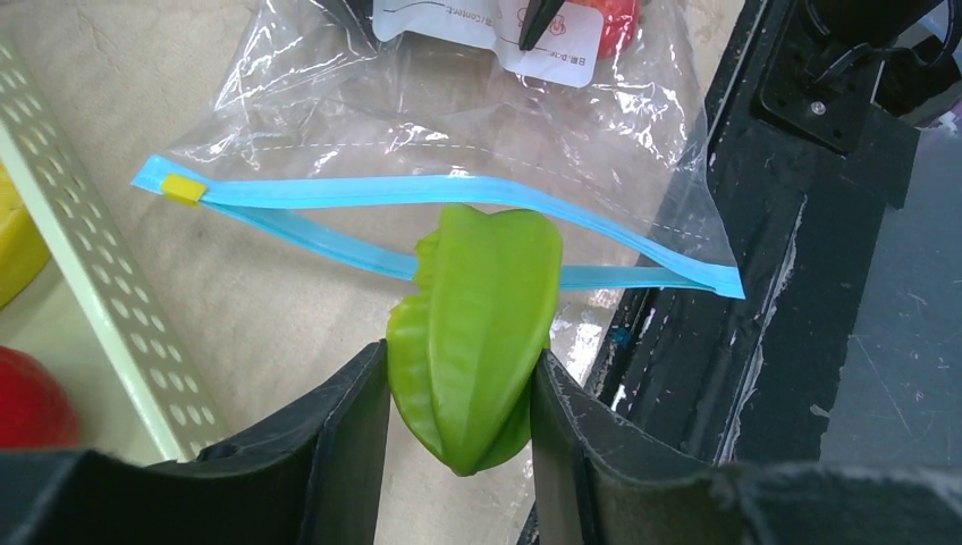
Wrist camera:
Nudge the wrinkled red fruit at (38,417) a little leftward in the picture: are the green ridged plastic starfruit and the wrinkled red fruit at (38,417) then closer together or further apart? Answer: further apart
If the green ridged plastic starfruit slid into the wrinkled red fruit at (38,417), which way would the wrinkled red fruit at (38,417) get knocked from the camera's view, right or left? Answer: left
